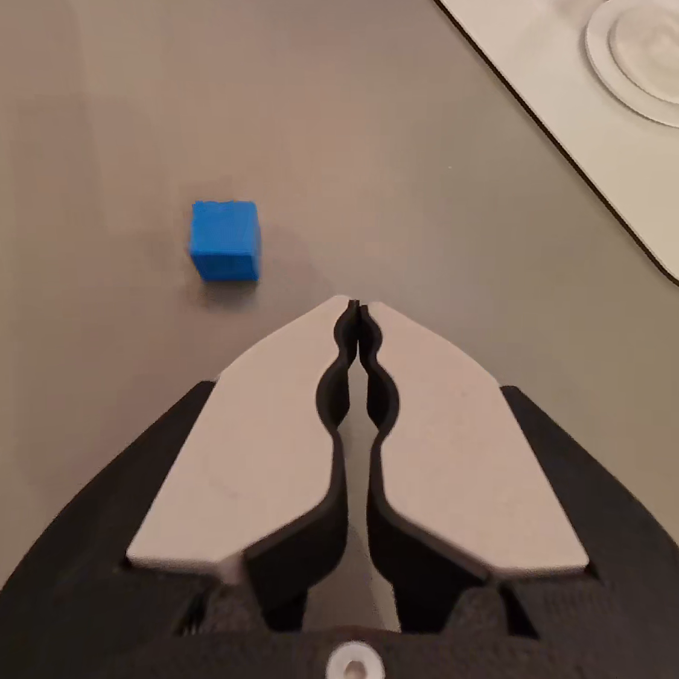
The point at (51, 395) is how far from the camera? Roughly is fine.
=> I'd estimate 16 cm.
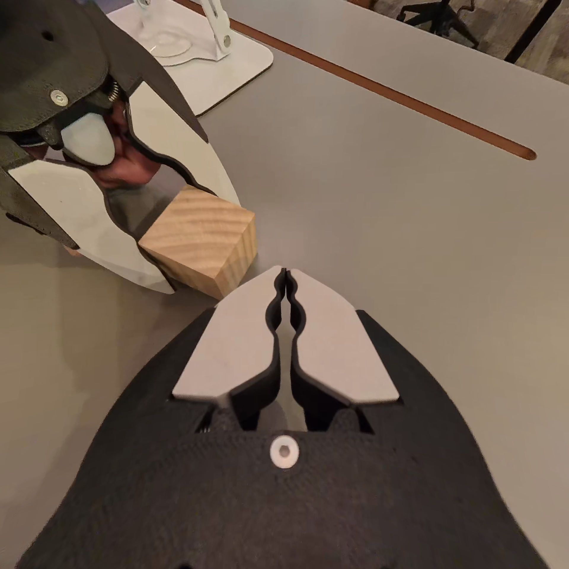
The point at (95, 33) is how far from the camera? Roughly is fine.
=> I'd estimate 11 cm.
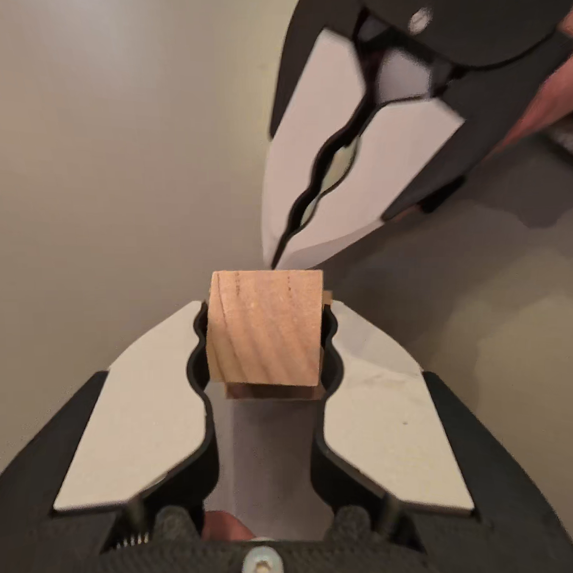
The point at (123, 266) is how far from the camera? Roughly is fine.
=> I'd estimate 22 cm.
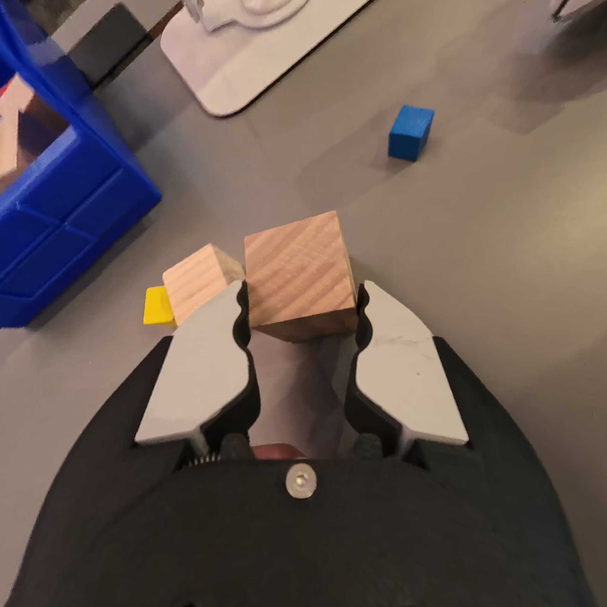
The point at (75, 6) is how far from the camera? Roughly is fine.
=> I'd estimate 200 cm.
